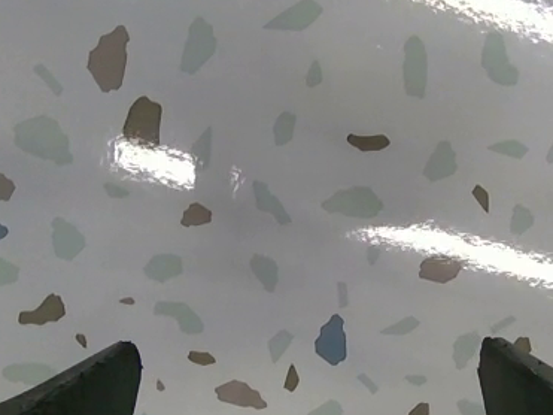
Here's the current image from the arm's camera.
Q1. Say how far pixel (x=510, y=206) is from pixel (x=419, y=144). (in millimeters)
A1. approx. 40 millimetres

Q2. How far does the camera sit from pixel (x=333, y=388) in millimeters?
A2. approx. 226 millimetres

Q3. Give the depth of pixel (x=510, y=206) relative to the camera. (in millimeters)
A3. approx. 198 millimetres

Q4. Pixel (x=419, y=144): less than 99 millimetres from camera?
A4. nope

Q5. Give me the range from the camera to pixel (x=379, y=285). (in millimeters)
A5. approx. 211 millimetres

